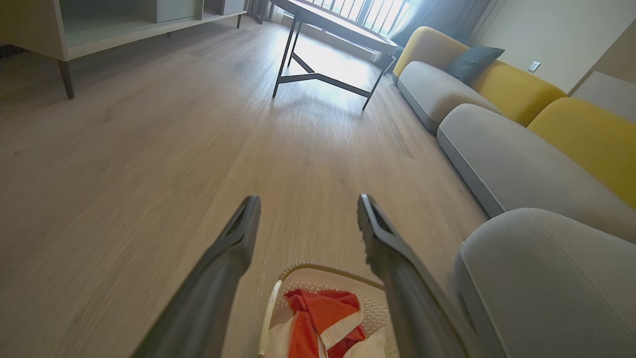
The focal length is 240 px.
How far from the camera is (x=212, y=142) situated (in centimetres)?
91.0

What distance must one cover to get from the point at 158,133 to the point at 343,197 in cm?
70.6

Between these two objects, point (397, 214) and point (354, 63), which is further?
point (354, 63)

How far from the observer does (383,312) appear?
1.682ft

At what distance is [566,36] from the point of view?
1933 millimetres

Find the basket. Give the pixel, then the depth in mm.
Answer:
[342,276], 491 mm

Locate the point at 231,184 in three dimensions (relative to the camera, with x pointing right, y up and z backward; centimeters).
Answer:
(-27.1, -4.5, -78.7)

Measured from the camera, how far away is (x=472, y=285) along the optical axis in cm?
64.8

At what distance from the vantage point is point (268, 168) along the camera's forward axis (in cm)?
90.6

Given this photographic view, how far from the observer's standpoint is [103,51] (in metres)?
1.136

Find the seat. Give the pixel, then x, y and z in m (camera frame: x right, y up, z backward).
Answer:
(541, 279), at (0.485, -0.233, -0.498)

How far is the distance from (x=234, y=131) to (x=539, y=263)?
3.398 ft

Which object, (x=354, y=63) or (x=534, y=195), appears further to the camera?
(x=354, y=63)

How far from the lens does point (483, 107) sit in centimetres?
171.0

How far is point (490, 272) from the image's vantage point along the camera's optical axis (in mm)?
609

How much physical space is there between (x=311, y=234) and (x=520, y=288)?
526 millimetres

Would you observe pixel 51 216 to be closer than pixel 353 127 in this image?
Yes

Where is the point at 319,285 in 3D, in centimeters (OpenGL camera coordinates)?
(0.8, -23.9, -50.3)

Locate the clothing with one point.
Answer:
(322, 318)

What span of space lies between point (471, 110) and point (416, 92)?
2.373 ft
